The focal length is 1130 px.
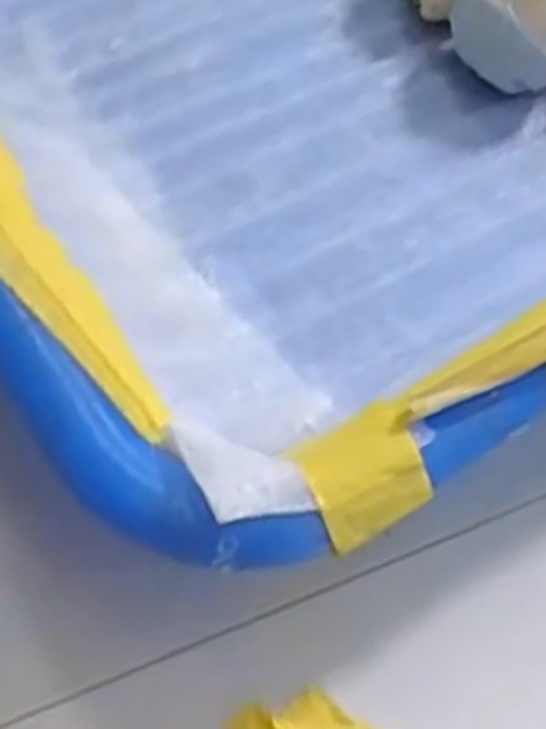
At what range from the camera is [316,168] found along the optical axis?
0.206 m

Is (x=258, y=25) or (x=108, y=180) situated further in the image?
(x=258, y=25)

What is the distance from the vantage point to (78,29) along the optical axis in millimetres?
222

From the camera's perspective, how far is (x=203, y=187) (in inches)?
8.00

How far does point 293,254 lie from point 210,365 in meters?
0.029

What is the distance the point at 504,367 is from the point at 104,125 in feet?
0.320

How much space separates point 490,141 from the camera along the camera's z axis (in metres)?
0.214

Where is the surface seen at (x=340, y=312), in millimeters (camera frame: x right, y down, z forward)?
(11, -9, 190)

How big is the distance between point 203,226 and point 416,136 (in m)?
0.048

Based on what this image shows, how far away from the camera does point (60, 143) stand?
204mm

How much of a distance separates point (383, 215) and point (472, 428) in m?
0.063

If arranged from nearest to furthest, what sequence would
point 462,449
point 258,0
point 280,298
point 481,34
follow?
point 462,449 → point 280,298 → point 481,34 → point 258,0

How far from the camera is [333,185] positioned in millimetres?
204

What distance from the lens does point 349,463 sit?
0.478 feet

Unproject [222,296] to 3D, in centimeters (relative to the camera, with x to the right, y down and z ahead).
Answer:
(-0.8, -1.1, 18.9)

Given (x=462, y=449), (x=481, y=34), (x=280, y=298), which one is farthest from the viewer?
(x=481, y=34)

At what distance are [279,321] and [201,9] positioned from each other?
0.075m

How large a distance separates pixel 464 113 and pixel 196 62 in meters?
0.053

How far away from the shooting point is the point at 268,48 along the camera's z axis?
0.222 m

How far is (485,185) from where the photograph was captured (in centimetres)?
20.7

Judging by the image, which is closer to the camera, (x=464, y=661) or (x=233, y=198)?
(x=464, y=661)

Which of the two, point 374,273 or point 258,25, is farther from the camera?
point 258,25

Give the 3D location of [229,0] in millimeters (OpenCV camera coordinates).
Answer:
(-9, -74, 228)
